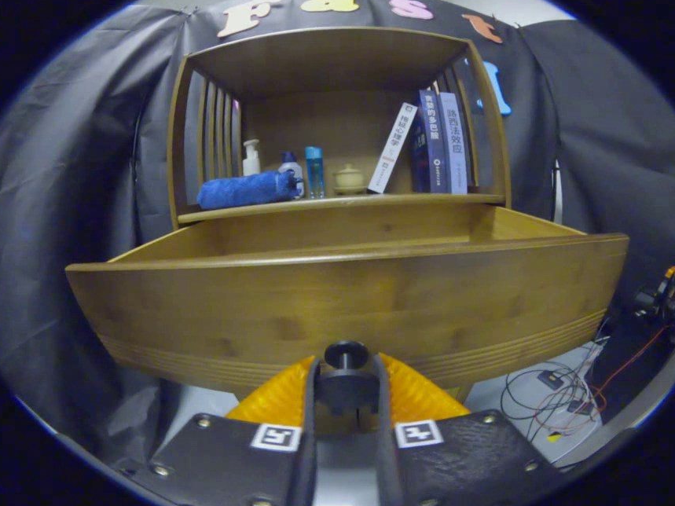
(1) How far does the surface at (343, 91) sit from the white pump bottle seen at (252, 157)? [millimetres]
Solution: 340
(2) Is the rolled blue cloth seen at (247, 190) located more distant from the camera compared to the blue bottle seen at (314, 170)? True or false?
Solution: False.
(3) Can you estimate how far the surface at (432, 175) is from the surface at (273, 388)? [millimetres]
Solution: 493
(4) How far back from the lens is the white pump bottle seen at (252, 157)? [millimetres]
Solution: 564
(5) So which is further, the surface at (273, 388) or the surface at (293, 75)?
Solution: surface at (293, 75)
(6) Depth estimate for the small lidded jar seen at (349, 178), please. [millimetres]
Solution: 566
(7) What's the camera's distance to the surface at (199, 163)? [millimetres]
Solution: 408
(8) Estimate the camera's range to the surface at (426, 254). [millimetres]
Solution: 131
